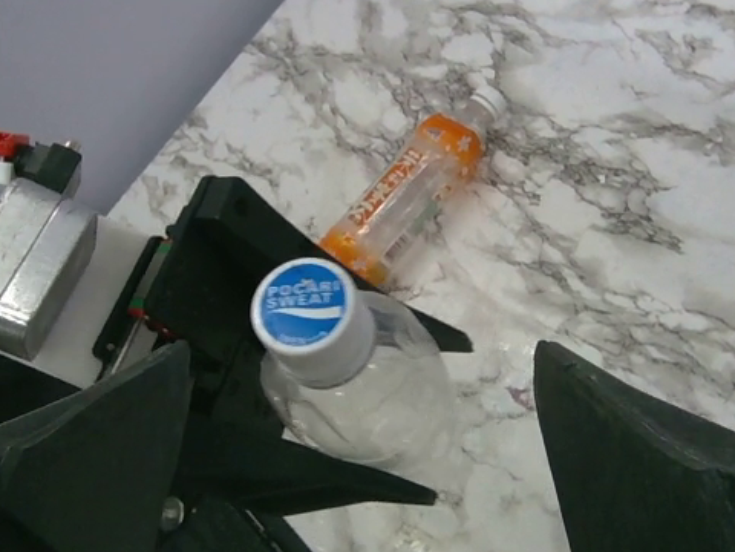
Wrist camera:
Question: Could you estimate how far pixel 616,203 is from the camera?
Answer: Approximately 19.6 in.

Question: How far does the camera sit from pixel 383,223?
Answer: 20.2 in from the camera.

Question: Range to pixel 388,157?
Answer: I'd estimate 23.8 in.

Question: how far away is pixel 39,310 from the camera in this shot
Answer: It's roughly 6.4 in from the lens.

Question: How much is the distance from pixel 616,203 to pixel 39,310?
Answer: I'd say 17.9 in.

